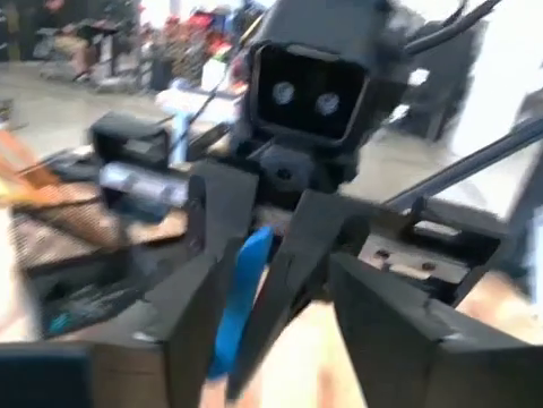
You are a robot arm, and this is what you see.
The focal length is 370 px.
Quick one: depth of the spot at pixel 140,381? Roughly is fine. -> It's 0.05 m away.
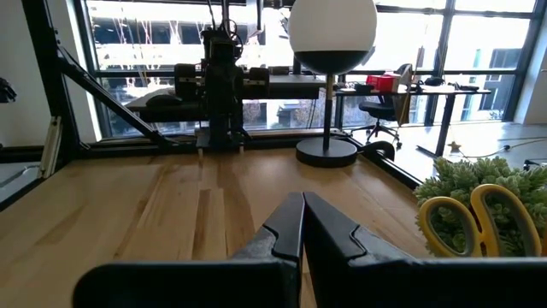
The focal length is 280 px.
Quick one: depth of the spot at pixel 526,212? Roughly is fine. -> It's 0.23 m away.
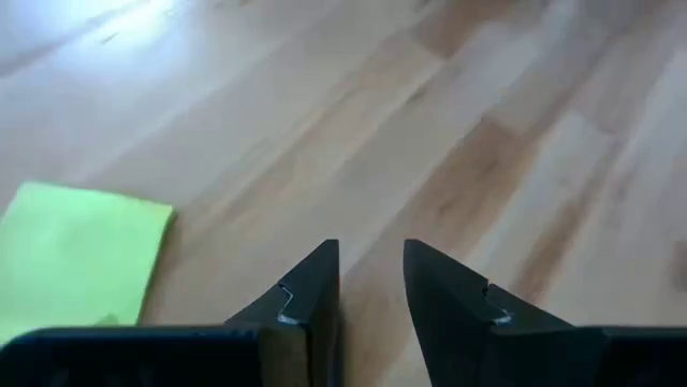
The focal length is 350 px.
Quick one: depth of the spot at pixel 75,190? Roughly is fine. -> It's 0.18 m away.
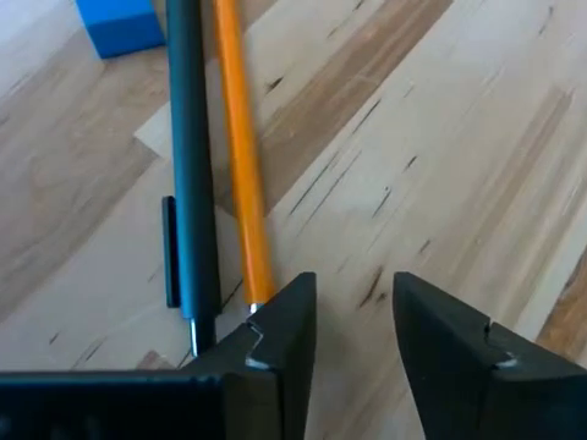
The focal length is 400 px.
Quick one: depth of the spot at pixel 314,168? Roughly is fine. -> It's 0.12 m away.
